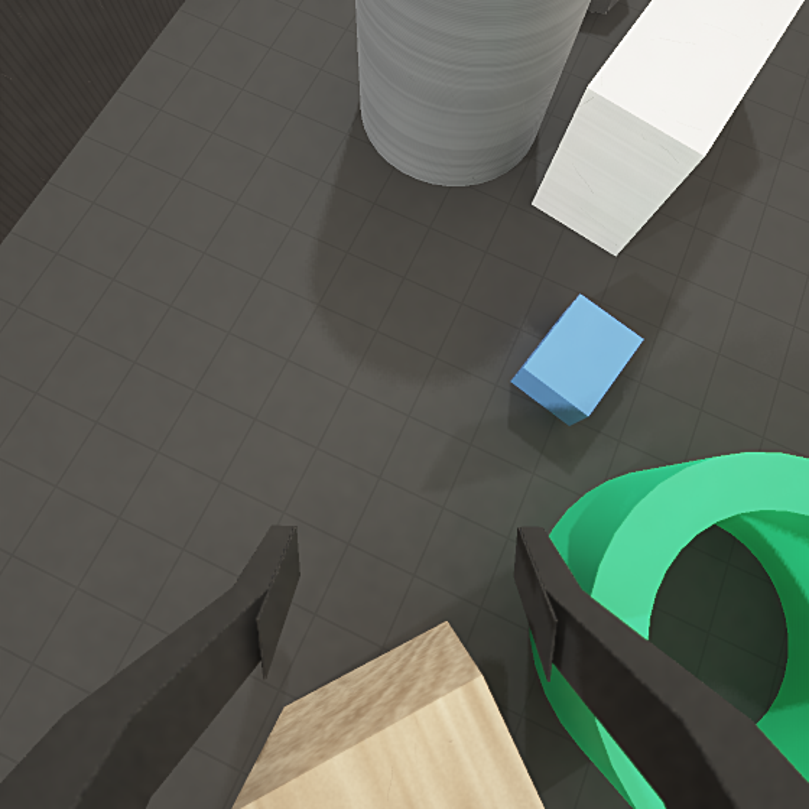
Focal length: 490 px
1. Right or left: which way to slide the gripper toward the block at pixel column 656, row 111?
right
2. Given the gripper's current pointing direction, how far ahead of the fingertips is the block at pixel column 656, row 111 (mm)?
49 millimeters
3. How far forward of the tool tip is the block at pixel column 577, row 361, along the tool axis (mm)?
48 millimeters
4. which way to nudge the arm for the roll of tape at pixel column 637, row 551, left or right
right
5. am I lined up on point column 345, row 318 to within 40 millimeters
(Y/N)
N
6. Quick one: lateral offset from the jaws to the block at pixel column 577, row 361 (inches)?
right 2.3 inches
